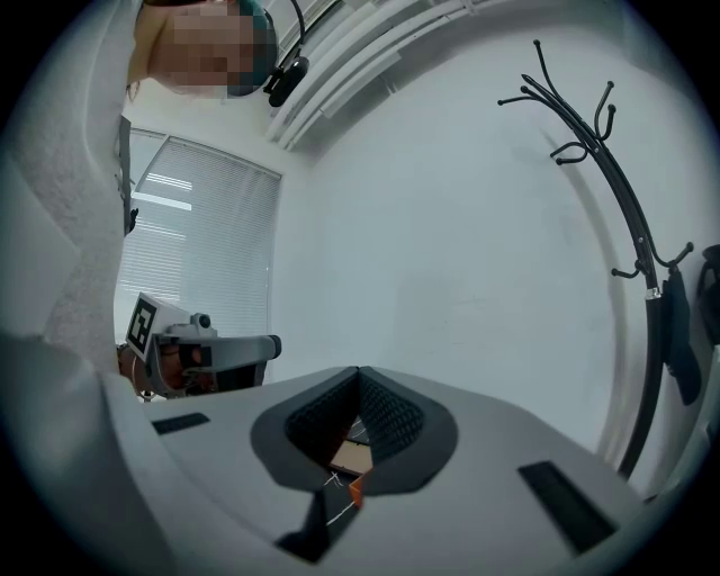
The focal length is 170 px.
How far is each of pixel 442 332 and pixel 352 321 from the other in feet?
1.628

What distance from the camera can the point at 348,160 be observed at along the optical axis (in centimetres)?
116.8

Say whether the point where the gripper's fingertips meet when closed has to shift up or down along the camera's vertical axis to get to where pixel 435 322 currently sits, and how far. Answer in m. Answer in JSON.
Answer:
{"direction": "down", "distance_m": 0.097}

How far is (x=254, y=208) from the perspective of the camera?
1.124 m

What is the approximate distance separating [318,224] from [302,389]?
140.7 centimetres

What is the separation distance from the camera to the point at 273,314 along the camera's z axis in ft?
3.624

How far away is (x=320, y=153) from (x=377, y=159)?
1032 millimetres

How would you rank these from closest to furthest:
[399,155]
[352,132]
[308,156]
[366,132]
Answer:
[399,155] < [366,132] < [352,132] < [308,156]

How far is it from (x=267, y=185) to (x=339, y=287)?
1105 mm

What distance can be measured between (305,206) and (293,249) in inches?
18.77

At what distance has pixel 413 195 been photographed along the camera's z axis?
74.9 centimetres

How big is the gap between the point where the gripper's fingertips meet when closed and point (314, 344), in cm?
119.3

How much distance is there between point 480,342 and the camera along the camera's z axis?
1.649 ft

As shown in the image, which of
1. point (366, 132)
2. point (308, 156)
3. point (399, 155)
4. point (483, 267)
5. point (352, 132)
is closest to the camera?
point (483, 267)

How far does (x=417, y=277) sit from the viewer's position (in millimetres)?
704

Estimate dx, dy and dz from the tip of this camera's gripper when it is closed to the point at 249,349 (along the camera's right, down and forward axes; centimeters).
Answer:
(-10.7, 1.3, 4.1)

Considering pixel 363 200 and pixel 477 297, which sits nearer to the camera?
pixel 477 297

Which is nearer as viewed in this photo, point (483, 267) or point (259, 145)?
point (483, 267)

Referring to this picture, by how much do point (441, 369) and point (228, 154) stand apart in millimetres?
2006

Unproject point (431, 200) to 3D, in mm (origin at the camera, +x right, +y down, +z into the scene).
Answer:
(310, -374, 684)

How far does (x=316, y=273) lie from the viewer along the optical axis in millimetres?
1259

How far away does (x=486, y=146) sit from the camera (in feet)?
1.648

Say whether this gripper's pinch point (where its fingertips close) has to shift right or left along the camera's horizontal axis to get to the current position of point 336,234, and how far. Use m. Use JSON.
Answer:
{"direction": "left", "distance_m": 0.166}

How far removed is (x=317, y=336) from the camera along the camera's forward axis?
116.5 centimetres

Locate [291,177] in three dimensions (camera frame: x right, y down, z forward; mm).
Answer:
(-682, -1043, 1420)

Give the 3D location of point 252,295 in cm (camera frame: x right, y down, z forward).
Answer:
(-74.4, 7.5, 103.4)

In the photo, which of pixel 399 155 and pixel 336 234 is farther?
pixel 336 234
